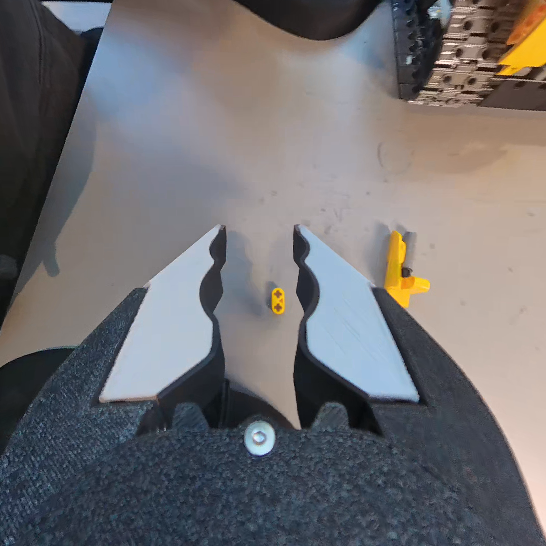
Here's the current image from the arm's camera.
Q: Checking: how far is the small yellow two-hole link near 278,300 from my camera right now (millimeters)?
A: 170 mm.
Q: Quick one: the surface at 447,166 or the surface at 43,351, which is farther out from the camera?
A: The surface at 447,166.
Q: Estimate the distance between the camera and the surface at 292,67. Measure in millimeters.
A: 202 mm.
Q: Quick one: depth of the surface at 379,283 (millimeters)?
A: 182 mm.
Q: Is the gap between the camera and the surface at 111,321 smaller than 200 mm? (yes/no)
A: Yes.
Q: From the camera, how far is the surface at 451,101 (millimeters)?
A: 187 mm.
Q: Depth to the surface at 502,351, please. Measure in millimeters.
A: 182 mm.
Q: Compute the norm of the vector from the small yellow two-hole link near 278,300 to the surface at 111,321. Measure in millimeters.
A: 103 mm.
